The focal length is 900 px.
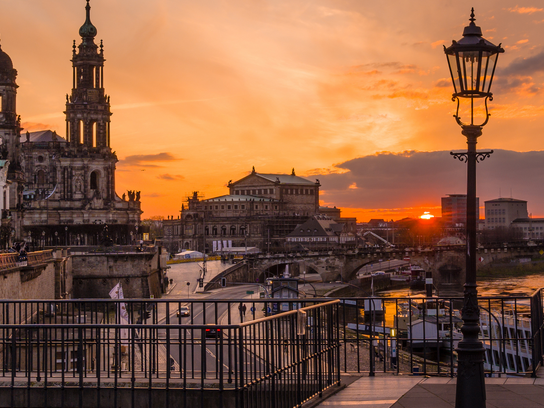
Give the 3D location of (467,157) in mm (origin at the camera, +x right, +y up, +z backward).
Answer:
(2376, 561, -10773)

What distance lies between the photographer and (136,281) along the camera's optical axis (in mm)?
79590

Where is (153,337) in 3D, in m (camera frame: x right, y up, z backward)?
(-1.26, -1.42, -9.72)

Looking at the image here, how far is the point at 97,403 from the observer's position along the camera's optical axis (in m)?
9.71

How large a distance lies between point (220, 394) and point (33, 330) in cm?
424

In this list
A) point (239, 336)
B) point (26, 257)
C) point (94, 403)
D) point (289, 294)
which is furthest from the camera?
point (26, 257)

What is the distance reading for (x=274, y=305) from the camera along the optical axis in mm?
18778

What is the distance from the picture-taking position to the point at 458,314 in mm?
48416

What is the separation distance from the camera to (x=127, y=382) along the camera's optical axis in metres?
10.4

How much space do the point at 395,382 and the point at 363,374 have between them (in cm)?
115

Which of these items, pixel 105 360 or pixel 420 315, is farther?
pixel 420 315

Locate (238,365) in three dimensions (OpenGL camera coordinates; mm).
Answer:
(-308, -1489, -8425)

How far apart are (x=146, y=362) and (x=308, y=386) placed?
2044mm

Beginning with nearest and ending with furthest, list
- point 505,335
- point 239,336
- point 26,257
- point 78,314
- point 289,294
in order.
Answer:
point 239,336 < point 78,314 < point 505,335 < point 289,294 < point 26,257

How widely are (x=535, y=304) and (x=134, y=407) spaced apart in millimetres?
7256

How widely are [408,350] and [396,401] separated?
4.66 metres

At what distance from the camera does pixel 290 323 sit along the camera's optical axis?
10.3 m

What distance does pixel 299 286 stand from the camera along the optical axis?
216ft

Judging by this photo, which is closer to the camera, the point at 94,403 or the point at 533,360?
the point at 94,403

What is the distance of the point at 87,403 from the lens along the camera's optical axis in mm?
10416

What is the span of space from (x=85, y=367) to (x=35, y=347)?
30.4 inches

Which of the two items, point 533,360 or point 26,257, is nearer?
point 533,360

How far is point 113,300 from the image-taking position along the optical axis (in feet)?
32.0
